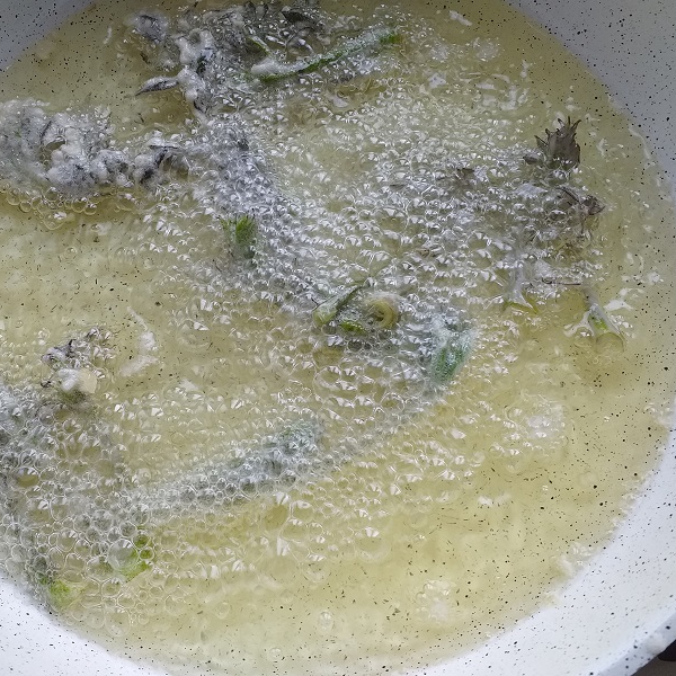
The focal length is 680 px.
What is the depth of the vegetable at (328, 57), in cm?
26.0
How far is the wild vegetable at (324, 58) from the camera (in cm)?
26.0
